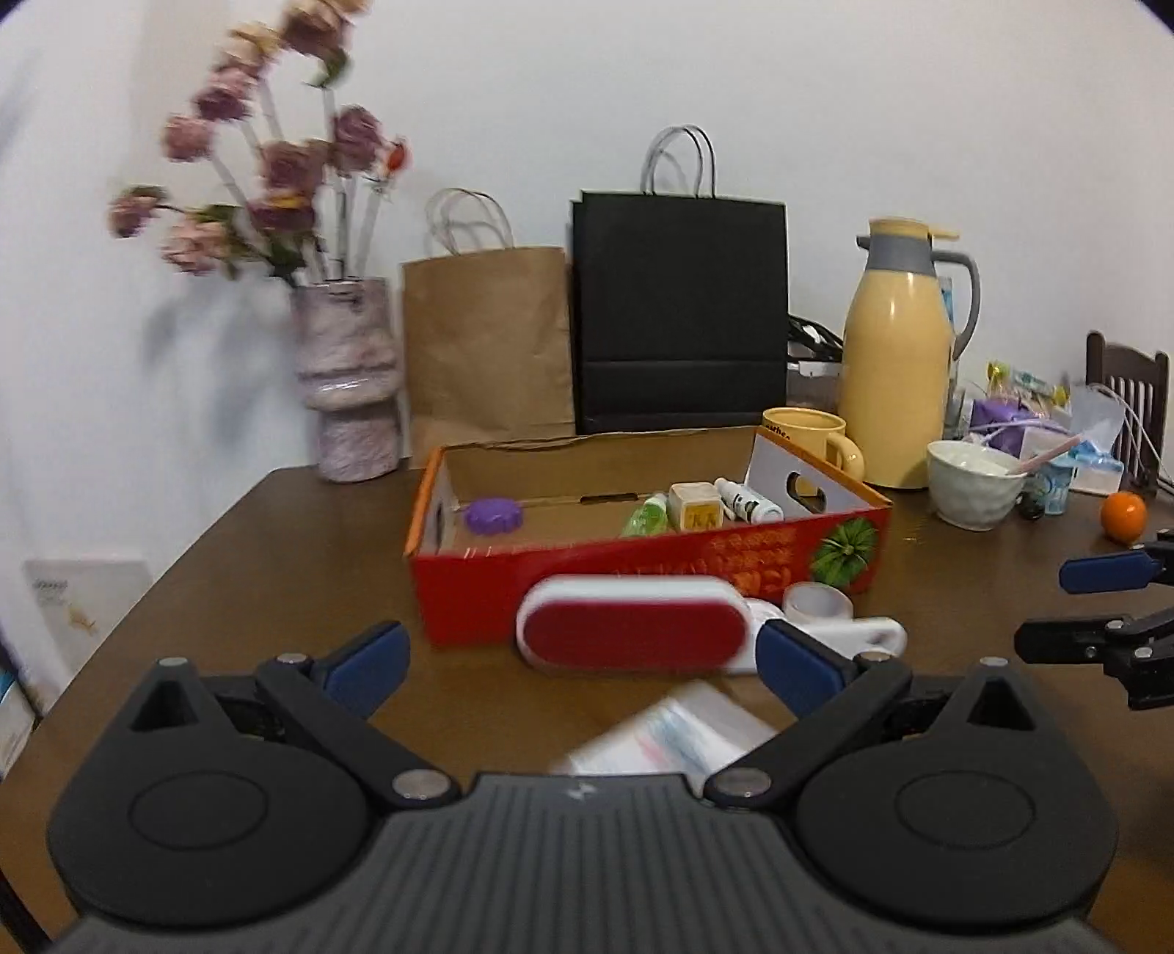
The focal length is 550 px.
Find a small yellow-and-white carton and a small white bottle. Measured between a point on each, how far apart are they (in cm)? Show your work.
Small yellow-and-white carton: pixel (695, 507), depth ≈ 46.4 cm
Small white bottle: pixel (748, 503), depth ≈ 47.7 cm
Difference across the image ≈ 5.2 cm
Depth difference = 47.7 - 46.4 = 1.3 cm
Total distance = √(difference across the image² + depth difference²) = √(5.2² + 1.3²) = 5.4 cm
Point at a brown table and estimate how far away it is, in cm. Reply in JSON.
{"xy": [242, 580], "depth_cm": 40.6}
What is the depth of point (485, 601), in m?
0.325
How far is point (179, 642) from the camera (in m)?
0.315
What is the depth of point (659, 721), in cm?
21.4
